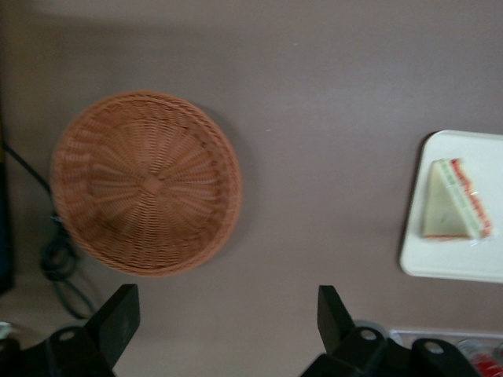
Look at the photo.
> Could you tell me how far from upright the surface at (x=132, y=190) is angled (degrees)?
89 degrees
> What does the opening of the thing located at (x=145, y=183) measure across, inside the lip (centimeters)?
27.5cm
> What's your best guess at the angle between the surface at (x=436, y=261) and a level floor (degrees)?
1 degree
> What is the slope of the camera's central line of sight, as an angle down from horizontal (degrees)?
79 degrees
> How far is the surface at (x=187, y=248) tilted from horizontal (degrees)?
51 degrees
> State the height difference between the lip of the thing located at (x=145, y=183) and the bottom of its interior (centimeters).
4.4cm
